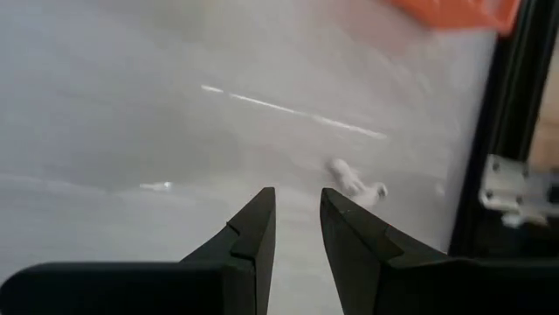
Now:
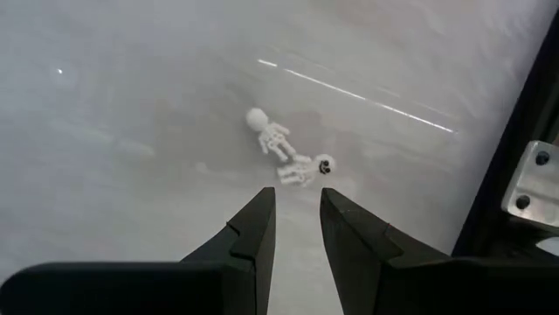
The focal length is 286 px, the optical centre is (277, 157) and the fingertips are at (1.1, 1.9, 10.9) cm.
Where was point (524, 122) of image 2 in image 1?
[484, 141]
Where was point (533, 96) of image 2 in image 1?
[485, 126]
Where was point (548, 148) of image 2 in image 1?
[498, 158]
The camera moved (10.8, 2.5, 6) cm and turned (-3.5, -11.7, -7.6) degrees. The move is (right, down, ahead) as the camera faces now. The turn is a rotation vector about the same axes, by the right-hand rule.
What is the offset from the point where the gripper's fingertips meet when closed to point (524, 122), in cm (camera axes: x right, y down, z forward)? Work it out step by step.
In image 1: (484, 141)
Lens distortion: small
Corrected for the turn = (484, 141) rotated by (3.5, 11.7, 7.6) degrees = (592, 156)
Shift in x = 592 - 524 = 68 px
Pixels from centre = 592 - 277 = 315 px
Depth = (focal length * move right - pixels from centre * move ahead) / shift = (286 * 10.8 - 315 * 6) / 68 = (3088.8 - 1890) / 68 = 1198.8 / 68 = 17.6 cm
Right of the camera ≈ 15.4 cm
Down from the camera ≈ -2.2 cm
Offset = (right, down, depth) - fingertips = (15.4, -2.2, 17.6) - (1.1, 1.9, 10.9) = (14.3, -4.1, 6.7) cm
If I closed now, would that point be between the fingertips? no
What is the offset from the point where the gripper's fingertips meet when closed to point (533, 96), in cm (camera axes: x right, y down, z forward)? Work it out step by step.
In image 1: (485, 126)
Lens distortion: small
Corrected for the turn = (485, 126) rotated by (3.5, 11.7, 7.6) degrees = (598, 138)
Shift in x = 598 - 533 = 65 px
Pixels from centre = 598 - 277 = 321 px
Depth = (focal length * move right - pixels from centre * move ahead) / shift = (286 * 10.8 - 321 * 6) / 65 = (3088.8 - 1926) / 65 = 1162.8 / 65 = 17.9 cm
Right of the camera ≈ 16.2 cm
Down from the camera ≈ -3.9 cm
Offset = (right, down, depth) - fingertips = (16.2, -3.9, 17.9) - (1.1, 1.9, 10.9) = (15.1, -5.8, 7.0) cm
If I closed now, would that point be between the fingertips? no
